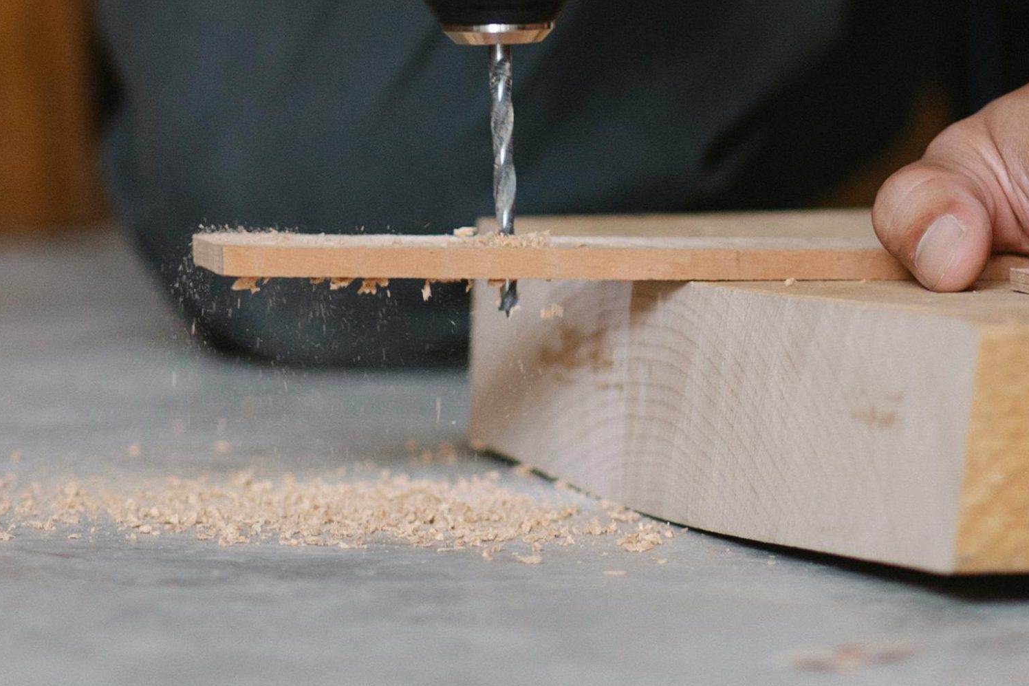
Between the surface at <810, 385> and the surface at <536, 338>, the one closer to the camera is the surface at <810, 385>.
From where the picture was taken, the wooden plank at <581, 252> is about 76.9 cm away.
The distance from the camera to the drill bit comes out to 81.6 cm.
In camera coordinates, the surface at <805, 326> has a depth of 72.4 cm.
